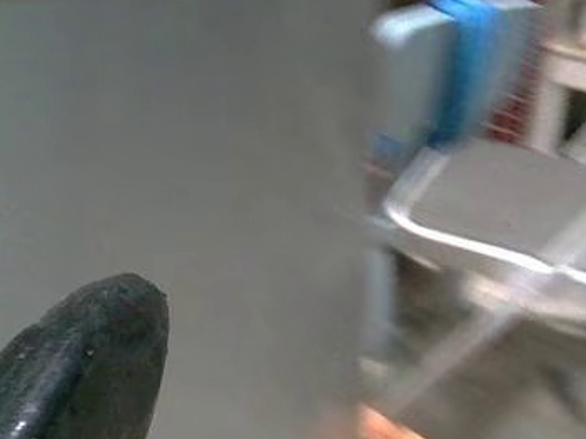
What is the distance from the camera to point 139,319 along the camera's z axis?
0.293ft

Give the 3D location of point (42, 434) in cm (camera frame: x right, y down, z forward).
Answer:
(-2.3, 2.0, 6.3)

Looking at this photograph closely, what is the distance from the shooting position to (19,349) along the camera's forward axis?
0.07 metres

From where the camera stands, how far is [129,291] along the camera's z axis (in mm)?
91

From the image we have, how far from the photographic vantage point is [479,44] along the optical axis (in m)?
1.03

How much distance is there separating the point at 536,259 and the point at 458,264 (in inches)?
4.03

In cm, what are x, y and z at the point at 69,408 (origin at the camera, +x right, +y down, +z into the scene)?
(-2.2, 1.9, 6.7)

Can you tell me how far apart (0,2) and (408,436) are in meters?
0.72

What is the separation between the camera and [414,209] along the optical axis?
3.084ft

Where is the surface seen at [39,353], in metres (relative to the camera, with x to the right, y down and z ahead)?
(-0.027, 0.014, 0.072)

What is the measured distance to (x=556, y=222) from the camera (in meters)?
0.91

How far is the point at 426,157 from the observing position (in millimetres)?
1127

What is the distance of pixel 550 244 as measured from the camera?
86.1cm

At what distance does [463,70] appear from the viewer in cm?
105.7
